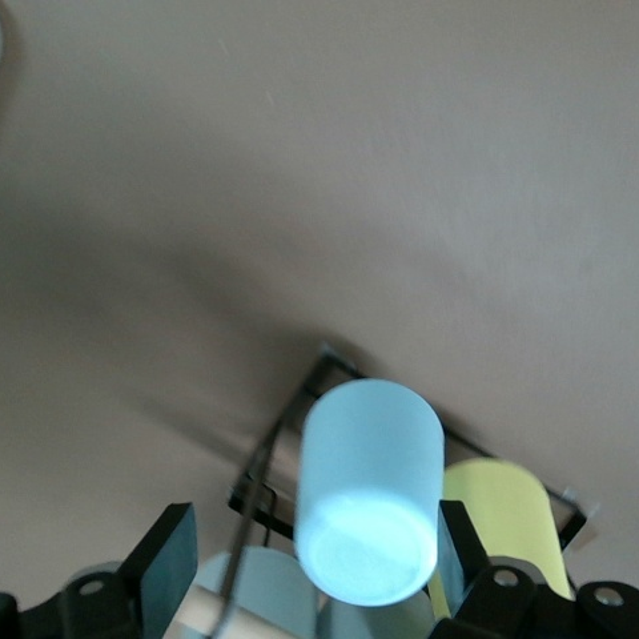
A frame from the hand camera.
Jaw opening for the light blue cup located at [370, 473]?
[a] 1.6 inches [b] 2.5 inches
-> [b] 2.5 inches
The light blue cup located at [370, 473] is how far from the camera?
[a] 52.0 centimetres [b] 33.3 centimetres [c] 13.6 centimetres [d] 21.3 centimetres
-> [d] 21.3 centimetres
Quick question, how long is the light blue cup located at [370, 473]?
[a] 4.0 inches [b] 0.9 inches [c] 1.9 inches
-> [a] 4.0 inches
